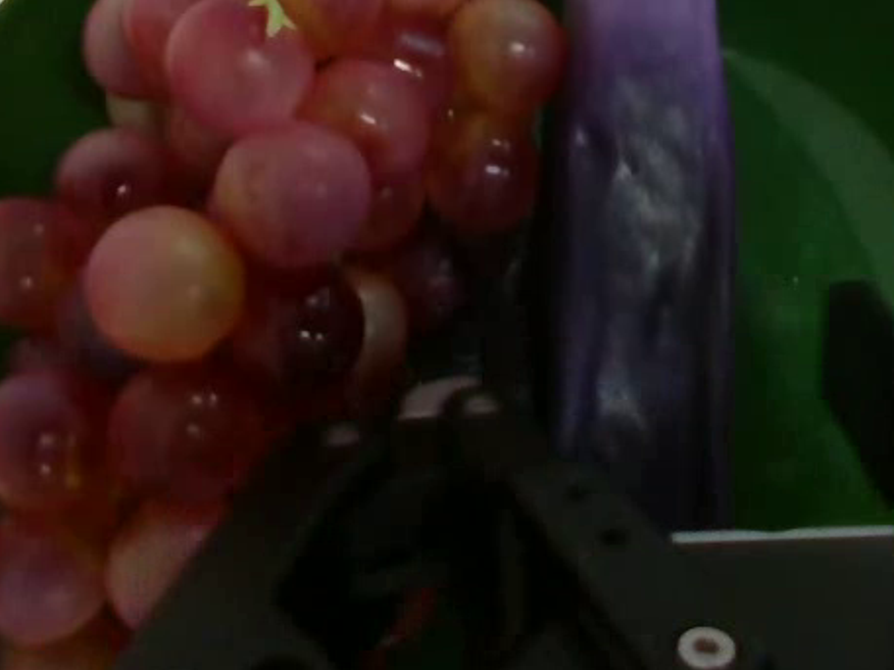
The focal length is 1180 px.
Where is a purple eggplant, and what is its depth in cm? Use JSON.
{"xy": [642, 192], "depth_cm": 18.6}
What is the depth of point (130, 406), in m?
0.159
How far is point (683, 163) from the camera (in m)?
0.187
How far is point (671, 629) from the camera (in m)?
0.095
